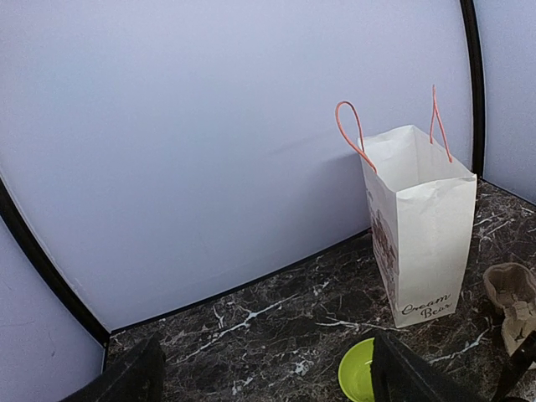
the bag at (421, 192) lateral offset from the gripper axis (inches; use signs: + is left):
-7.2
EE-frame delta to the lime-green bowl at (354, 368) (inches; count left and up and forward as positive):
-5.3, -11.2, +6.7
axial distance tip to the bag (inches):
8.5
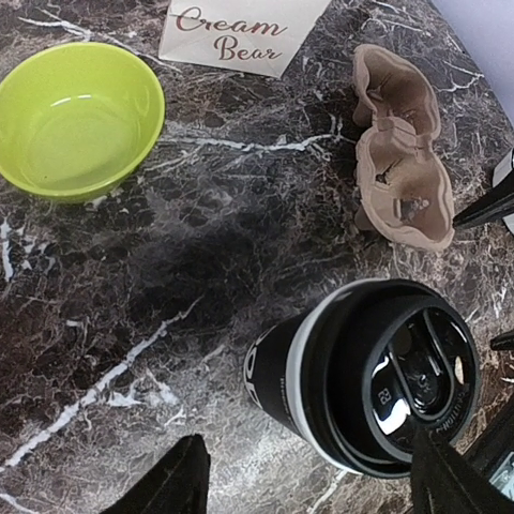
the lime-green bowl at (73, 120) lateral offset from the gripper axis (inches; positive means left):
+6.3
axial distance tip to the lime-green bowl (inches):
6.5
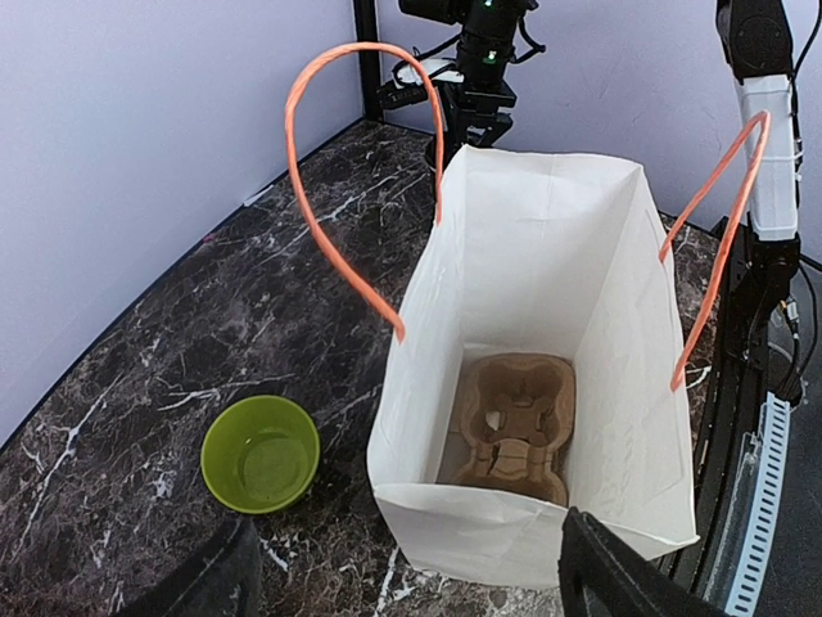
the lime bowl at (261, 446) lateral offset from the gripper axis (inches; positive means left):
+5.5
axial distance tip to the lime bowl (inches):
9.8
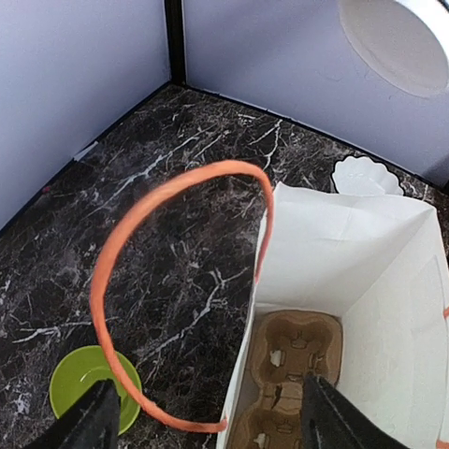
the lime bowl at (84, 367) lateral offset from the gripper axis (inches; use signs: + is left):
+5.9
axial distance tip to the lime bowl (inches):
7.4
